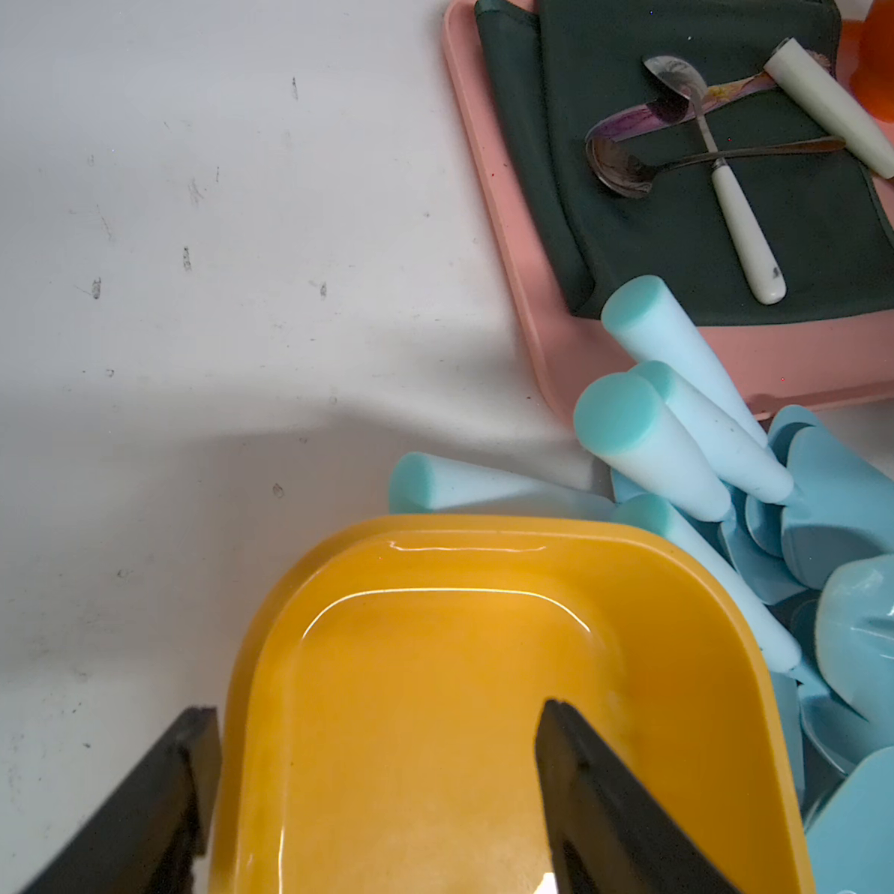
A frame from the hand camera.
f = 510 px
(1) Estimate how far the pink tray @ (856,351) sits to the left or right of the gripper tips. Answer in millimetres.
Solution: 279 mm to the right
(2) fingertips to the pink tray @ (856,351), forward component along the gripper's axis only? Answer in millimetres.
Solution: around 222 mm
